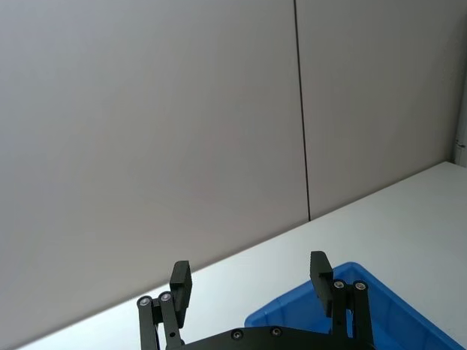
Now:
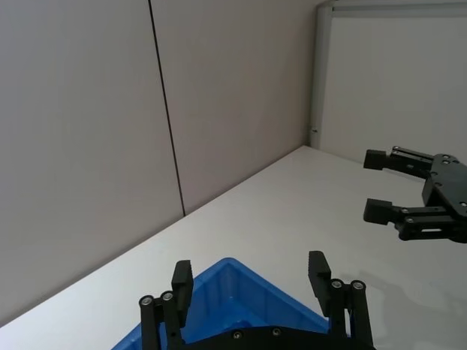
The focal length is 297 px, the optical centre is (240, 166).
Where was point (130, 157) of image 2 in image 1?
[269, 162]
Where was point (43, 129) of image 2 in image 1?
[209, 137]
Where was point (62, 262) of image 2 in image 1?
[212, 242]
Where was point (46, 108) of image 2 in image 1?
[213, 121]
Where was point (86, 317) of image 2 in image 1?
[227, 289]
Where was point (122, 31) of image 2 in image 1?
[272, 57]
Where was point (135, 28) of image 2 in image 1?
[282, 53]
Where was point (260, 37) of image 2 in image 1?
[400, 49]
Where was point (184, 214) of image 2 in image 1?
[309, 219]
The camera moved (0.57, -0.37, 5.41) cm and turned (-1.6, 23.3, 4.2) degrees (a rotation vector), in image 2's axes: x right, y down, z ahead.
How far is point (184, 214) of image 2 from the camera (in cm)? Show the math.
Same point in image 1: (309, 219)
Lens distortion: small
Without the rotation = (309, 219) rotated by (1.6, -23.3, -4.2) degrees = (190, 209)
Parallax in x = 190 - 184 = 6 px, too small to triangulate
Estimated depth ~ 57.5 cm
